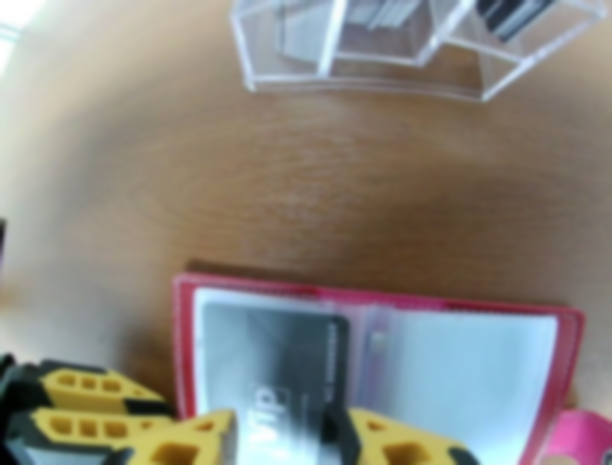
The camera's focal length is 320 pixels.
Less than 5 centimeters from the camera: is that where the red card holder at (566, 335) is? no
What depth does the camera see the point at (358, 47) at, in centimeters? 10.2 centimeters
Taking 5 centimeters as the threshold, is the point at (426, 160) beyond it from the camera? yes
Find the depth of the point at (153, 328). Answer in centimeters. 13.7 centimeters
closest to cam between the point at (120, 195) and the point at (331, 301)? the point at (331, 301)
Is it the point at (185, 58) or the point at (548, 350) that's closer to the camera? the point at (548, 350)
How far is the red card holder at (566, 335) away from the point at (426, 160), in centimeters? 8.4 centimeters
